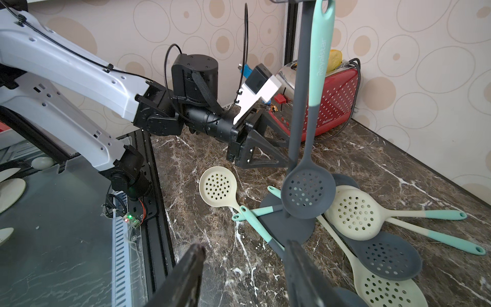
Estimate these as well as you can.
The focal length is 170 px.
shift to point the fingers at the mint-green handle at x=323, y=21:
Right by 71 mm and up by 118 mm.
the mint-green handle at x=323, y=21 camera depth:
159 mm.
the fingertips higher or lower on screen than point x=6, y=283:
Higher.
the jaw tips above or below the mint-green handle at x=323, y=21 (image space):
Below.
